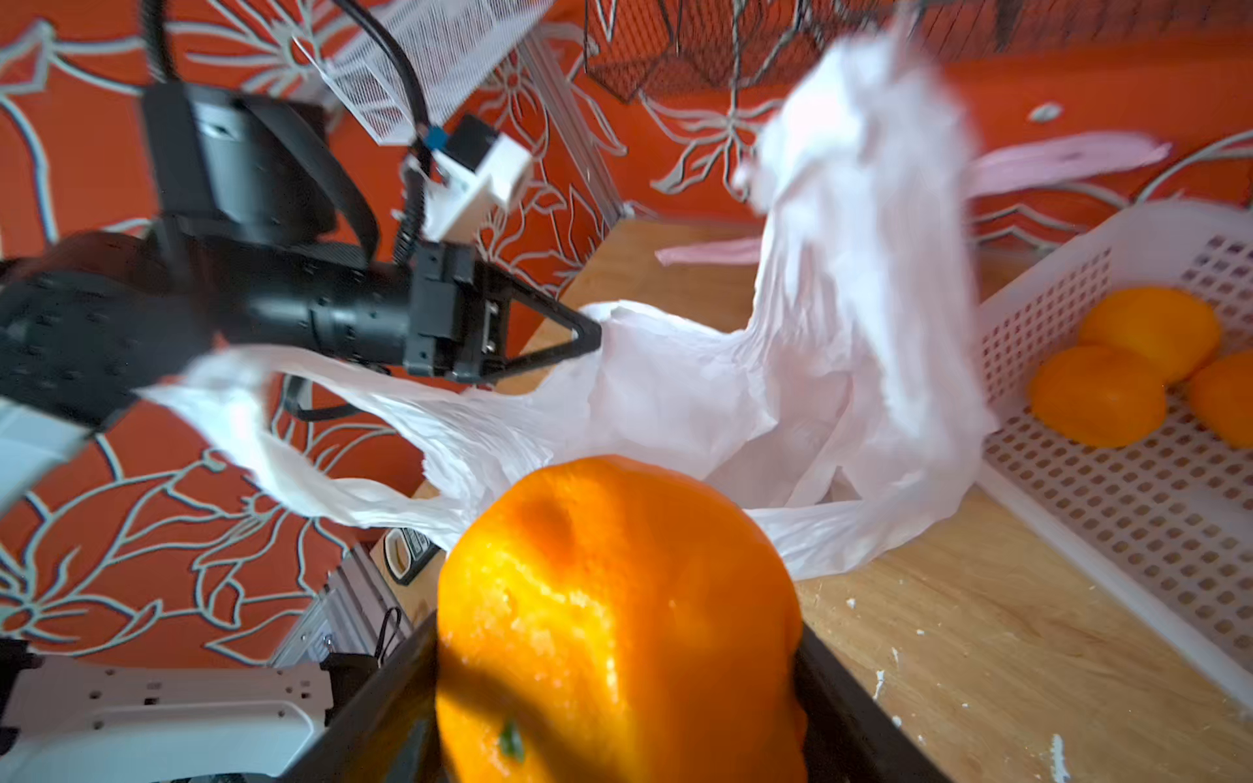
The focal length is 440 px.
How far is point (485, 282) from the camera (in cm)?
26.6
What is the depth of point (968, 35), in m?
0.391
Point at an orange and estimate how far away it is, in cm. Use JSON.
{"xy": [620, 610], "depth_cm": 6.6}
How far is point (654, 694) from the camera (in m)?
0.064
